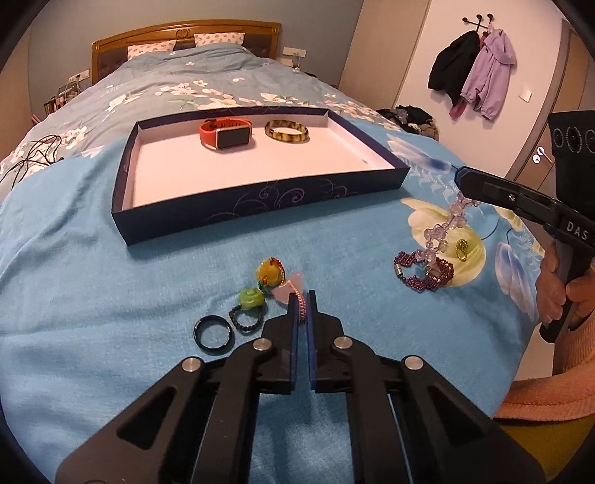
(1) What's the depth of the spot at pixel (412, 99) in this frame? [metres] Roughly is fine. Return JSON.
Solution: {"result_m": 1.51}
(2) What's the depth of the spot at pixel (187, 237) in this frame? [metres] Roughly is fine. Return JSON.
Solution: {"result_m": 0.15}
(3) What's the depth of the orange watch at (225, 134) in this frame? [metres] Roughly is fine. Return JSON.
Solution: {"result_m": 0.22}
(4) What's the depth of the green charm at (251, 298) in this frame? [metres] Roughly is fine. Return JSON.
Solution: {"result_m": 0.13}
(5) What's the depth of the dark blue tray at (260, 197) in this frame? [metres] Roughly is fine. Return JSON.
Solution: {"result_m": 0.17}
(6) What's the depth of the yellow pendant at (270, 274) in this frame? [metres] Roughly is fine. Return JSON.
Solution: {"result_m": 0.14}
